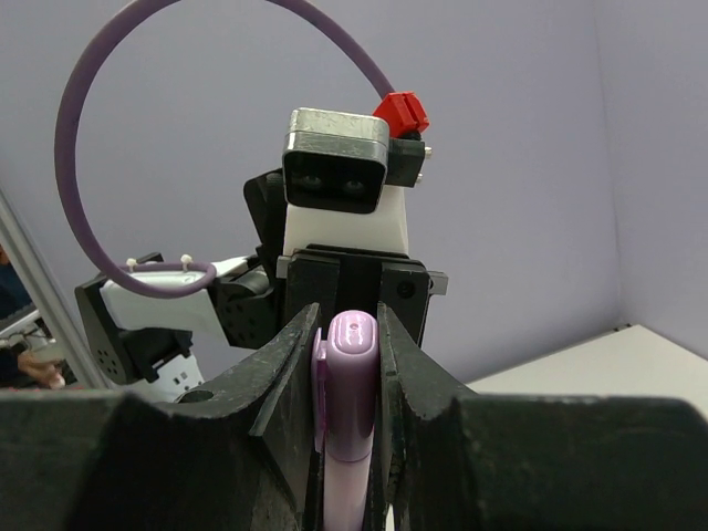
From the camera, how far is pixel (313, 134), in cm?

16.3

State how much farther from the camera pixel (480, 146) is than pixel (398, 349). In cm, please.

66.6

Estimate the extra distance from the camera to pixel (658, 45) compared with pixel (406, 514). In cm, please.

58.3

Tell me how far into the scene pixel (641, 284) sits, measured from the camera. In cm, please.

85.2

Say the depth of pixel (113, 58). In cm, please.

60.4

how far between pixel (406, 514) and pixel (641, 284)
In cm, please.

95.2

